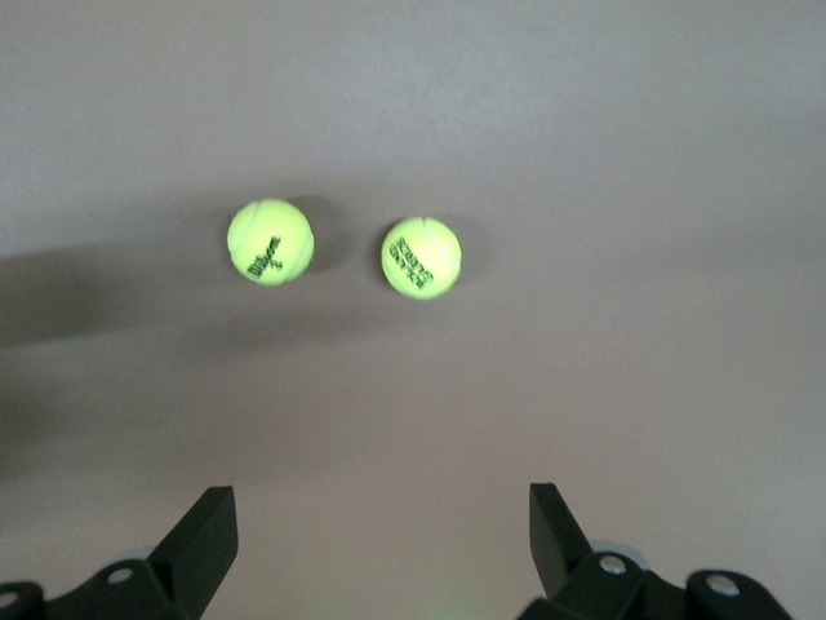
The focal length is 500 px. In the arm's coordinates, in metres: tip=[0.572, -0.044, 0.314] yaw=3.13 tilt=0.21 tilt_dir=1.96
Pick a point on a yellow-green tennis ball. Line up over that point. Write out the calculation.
Yellow-green tennis ball: at (271, 242)
Where the gripper would land: (372, 273)
Gap right in the image ≈ -0.075 m
Gap up in the image ≈ 0.042 m
Image right, in the arm's axes = (cos(yaw), sin(yaw)) = (cos(3.13), sin(3.13)) = (-1.000, 0.012)
Image up, in the arm's axes = (-sin(yaw), cos(yaw)) = (-0.012, -1.000)
Move = gap right × image right + gap up × image up = -0.075 × (-1.000, 0.012) + 0.042 × (-0.012, -1.000) = (0.074, -0.043) m
New position = tip + move = (0.572, -0.044) + (0.074, -0.043) = (0.646, -0.087) m
Length of the move = √(0.074² + (-0.043)²) = 0.086 m
Lined up before moving (within 0.02 m)? 0.086 ≥ 0.02, so no
